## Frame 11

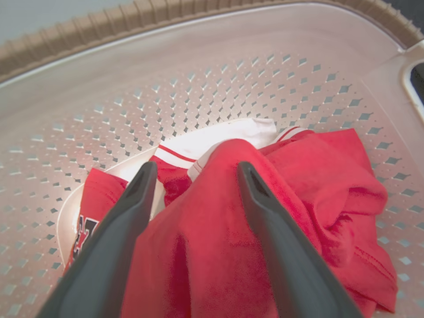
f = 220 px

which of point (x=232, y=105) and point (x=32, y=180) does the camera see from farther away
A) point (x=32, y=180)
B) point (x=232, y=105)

B

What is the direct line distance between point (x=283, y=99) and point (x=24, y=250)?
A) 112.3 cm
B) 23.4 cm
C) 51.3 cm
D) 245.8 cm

B

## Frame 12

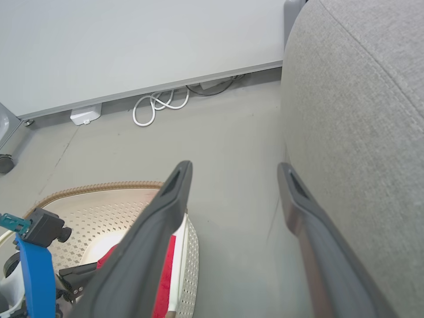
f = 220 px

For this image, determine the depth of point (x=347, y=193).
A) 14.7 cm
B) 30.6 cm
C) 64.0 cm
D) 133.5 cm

A

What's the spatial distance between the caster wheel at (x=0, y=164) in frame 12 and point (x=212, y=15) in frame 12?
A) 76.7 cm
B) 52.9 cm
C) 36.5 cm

A

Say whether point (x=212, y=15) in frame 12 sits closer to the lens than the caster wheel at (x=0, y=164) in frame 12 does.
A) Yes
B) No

A

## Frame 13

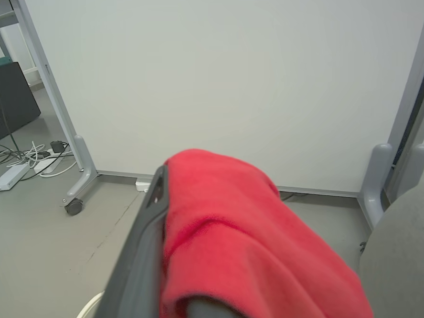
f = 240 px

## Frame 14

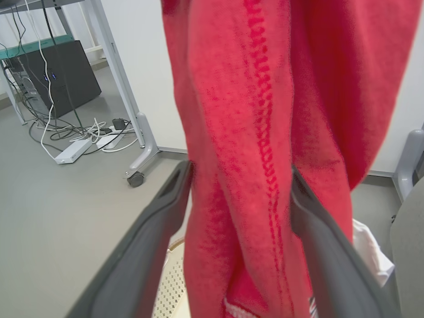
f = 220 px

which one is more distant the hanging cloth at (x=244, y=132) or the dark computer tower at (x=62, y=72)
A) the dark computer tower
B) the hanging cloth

A

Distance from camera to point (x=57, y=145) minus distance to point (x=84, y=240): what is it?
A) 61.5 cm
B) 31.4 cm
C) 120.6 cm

A

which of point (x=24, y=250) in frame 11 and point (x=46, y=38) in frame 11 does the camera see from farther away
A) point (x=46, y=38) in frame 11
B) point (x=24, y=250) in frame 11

B

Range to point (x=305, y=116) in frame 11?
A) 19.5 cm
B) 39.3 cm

A

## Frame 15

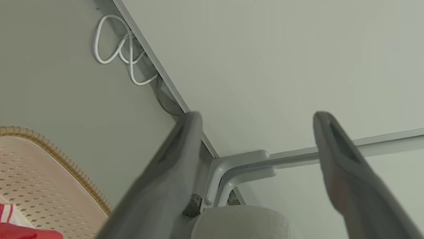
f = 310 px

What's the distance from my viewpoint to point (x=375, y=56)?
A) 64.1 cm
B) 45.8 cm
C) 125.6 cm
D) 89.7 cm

A

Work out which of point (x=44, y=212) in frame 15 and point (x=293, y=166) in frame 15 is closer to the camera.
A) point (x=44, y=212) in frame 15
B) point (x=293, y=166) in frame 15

A

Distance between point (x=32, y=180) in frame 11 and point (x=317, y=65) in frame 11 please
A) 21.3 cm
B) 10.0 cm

A

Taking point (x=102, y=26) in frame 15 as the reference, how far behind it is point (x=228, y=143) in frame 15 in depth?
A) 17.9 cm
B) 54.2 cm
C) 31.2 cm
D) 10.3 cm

A

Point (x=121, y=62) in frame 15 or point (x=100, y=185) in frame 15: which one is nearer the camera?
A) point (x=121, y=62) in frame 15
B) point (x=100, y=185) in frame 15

B

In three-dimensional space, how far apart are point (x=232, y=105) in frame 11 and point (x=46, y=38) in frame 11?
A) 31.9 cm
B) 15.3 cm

B

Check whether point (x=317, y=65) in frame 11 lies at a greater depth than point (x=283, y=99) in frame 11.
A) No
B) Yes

A

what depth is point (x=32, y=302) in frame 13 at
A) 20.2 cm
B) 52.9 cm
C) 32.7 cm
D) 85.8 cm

B

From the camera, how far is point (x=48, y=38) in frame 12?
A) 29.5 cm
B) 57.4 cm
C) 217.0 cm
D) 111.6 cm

B

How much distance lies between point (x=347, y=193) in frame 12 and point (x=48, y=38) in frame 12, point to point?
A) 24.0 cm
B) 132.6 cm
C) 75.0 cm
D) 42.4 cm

C

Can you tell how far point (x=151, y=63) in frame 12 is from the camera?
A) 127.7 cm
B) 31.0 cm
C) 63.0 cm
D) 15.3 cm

C

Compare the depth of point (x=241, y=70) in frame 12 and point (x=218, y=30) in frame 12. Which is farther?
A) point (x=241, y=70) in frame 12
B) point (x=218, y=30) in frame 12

A

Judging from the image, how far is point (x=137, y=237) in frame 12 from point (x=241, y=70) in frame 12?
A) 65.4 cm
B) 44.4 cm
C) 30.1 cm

A

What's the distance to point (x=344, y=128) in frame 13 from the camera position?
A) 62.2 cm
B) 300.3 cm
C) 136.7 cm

A

